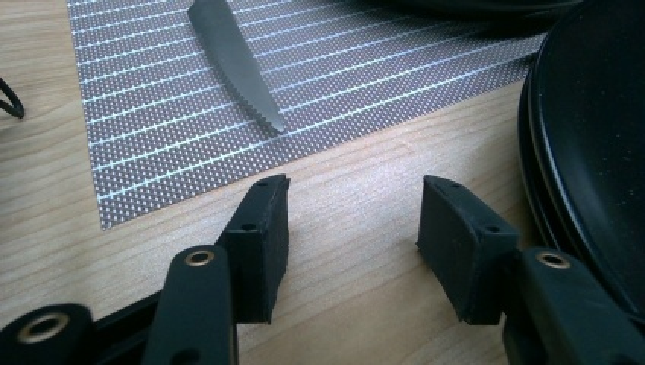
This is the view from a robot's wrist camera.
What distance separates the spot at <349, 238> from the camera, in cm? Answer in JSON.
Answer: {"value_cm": 10.9}
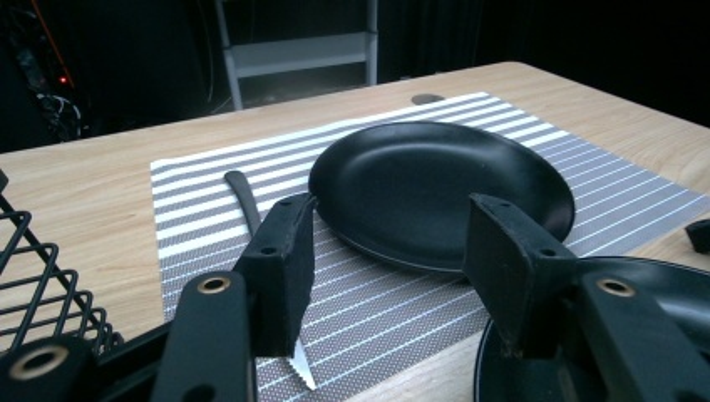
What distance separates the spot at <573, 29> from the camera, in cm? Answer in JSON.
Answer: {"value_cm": 133.1}
